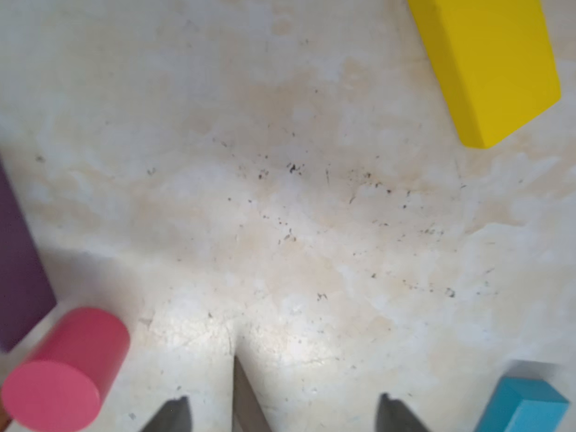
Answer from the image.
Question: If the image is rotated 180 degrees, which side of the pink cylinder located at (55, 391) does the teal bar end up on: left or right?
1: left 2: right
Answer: 1

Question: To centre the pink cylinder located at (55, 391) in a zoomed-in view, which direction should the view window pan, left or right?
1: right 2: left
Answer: 2

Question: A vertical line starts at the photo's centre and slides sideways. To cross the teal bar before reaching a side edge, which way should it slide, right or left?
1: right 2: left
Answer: 1

